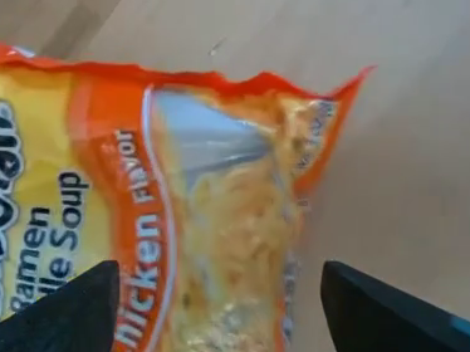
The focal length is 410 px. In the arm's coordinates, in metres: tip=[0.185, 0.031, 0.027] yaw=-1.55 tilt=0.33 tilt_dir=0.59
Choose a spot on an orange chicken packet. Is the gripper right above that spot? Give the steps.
Orange chicken packet: at (140, 226)
Spot straight below the gripper: (218, 275)
Offset right in the image ≈ -0.021 m
Offset up in the image ≈ 0.012 m
Image right, in the arm's axes = (cos(yaw), sin(yaw)) = (cos(-1.55), sin(-1.55)) = (0.021, -1.000)
Image up, in the arm's axes = (-sin(yaw), cos(yaw)) = (1.000, 0.021)
Move = offset right × image right + offset up × image up = -0.021 × (0.021, -1.000) + 0.012 × (1.000, 0.021) = (0.012, 0.021) m
Target = tip + move = (0.185, 0.031) + (0.012, 0.021) = (0.197, 0.052) m
Length of the move = √(0.012² + 0.021²) = 0.024 m
Lined up (within 0.02 m)? 0.024 ≥ 0.02, so no
